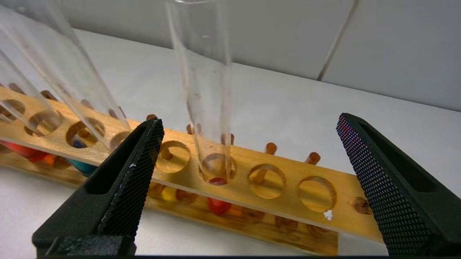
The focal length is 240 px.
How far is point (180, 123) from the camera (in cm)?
26.4
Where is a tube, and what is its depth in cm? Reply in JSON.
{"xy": [34, 24], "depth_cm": 7.2}
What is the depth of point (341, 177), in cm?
14.1
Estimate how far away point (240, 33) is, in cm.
29.3
